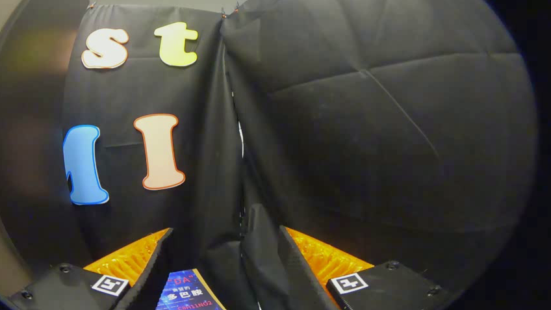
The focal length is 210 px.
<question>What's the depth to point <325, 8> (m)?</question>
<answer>Approx. 0.412 m</answer>
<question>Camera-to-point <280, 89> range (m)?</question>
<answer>Approx. 0.582 m</answer>
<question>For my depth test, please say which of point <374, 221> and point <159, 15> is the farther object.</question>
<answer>Point <159, 15></answer>
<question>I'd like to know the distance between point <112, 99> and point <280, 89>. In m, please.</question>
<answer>Approx. 0.581 m</answer>
